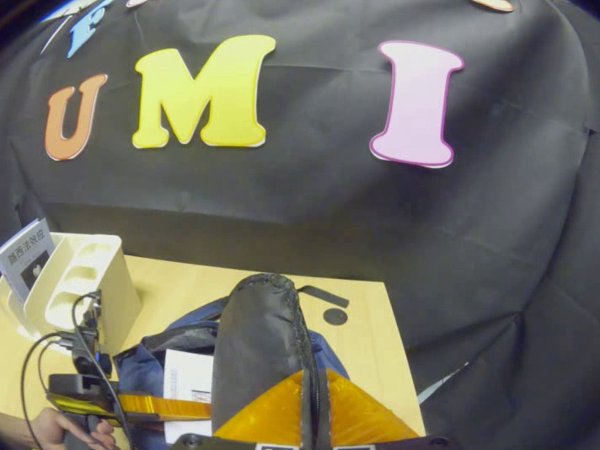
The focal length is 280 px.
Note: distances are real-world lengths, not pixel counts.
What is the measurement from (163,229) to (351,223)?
1.601 ft

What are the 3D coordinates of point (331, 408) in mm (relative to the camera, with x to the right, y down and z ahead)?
(12, 81, 87)

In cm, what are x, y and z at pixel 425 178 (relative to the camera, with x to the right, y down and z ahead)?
(25.0, -11.7, 51.7)

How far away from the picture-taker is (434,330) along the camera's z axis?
648mm

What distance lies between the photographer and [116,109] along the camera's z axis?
1.890 feet

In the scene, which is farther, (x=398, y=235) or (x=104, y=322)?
(x=398, y=235)

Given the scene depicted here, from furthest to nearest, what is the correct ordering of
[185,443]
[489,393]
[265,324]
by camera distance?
[489,393]
[265,324]
[185,443]

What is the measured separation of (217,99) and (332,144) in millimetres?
271

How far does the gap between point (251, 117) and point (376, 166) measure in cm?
27.6

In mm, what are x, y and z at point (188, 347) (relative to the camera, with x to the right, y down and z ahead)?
(-197, 229, 406)

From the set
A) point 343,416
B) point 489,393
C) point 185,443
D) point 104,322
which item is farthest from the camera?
point 489,393

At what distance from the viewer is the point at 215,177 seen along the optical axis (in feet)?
1.991

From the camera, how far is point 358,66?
0.451 metres

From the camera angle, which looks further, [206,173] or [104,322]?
[206,173]

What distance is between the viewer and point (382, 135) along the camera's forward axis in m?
0.498

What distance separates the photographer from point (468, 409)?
1.784ft

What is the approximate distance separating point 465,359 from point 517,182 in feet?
1.920

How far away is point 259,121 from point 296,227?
10.95 inches

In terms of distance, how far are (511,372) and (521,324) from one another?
5.90 inches

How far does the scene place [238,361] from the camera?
0.504 feet

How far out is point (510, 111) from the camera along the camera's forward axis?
405 mm

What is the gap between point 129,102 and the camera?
558 mm
